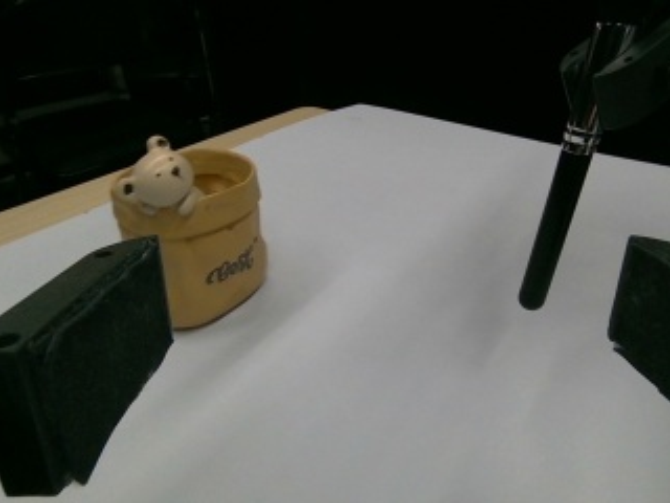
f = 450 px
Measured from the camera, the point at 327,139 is 52.6cm away.
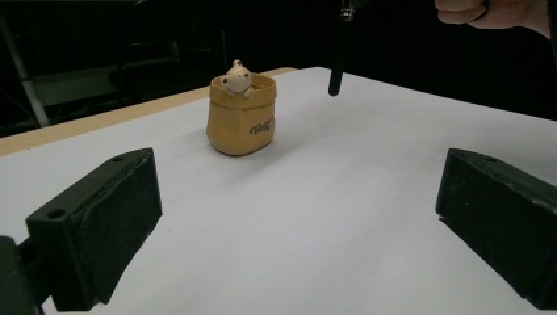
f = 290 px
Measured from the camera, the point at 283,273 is 20.1cm away.
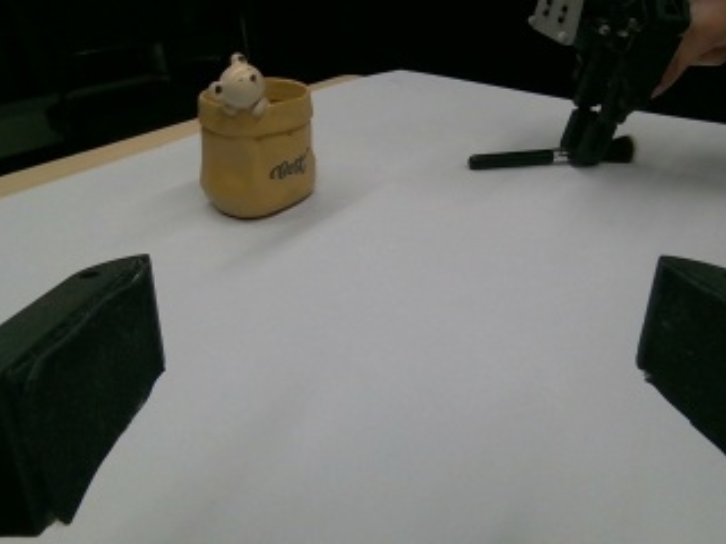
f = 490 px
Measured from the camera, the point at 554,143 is 47.4cm away.
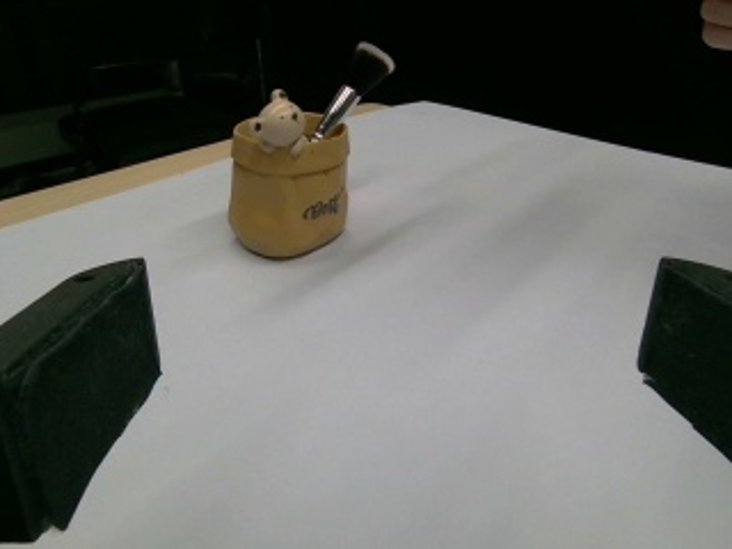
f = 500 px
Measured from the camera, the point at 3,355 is 6.1cm away.
